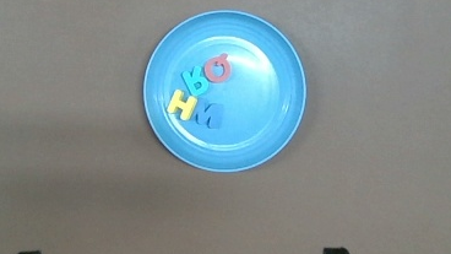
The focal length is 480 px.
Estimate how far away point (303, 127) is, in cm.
59.9
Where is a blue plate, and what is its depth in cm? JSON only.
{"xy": [226, 81], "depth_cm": 59.3}
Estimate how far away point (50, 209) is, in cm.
60.8
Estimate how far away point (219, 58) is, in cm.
59.2
